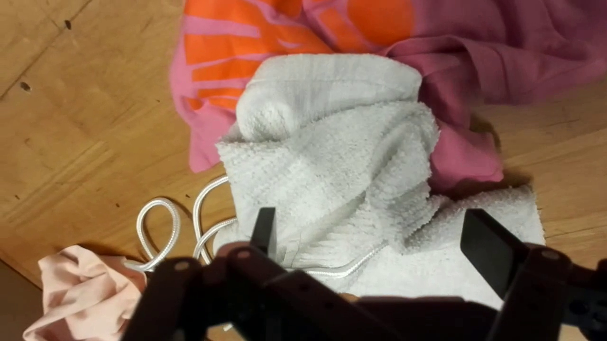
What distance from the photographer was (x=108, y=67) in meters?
0.27

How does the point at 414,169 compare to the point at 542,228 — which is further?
the point at 542,228

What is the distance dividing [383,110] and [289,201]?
82 millimetres

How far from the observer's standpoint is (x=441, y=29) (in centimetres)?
18.0

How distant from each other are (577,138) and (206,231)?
310 mm

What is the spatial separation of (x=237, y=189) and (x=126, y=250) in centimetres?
26.9

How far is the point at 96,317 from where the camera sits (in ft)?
1.35

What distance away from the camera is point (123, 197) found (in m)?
0.36

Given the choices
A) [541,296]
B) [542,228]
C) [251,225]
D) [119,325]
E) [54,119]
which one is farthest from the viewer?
[119,325]

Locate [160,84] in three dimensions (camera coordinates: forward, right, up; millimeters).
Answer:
(268, -111, 68)

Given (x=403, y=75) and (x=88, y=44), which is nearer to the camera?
(x=403, y=75)

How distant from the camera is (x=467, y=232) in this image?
15.7 centimetres

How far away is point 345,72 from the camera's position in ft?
0.60

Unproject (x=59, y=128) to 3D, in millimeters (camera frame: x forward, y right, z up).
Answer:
(324, -228, 41)

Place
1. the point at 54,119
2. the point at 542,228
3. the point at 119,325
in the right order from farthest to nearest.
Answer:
the point at 119,325
the point at 54,119
the point at 542,228

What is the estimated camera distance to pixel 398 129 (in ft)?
0.60

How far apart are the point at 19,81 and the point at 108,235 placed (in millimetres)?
181

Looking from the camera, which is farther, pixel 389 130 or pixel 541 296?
pixel 389 130

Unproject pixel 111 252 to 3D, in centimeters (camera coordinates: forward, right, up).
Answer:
(41.8, -23.2, -9.6)

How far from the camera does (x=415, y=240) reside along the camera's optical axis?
0.19m

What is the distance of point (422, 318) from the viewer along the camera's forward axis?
8.9 cm

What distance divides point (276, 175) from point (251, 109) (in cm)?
4.2
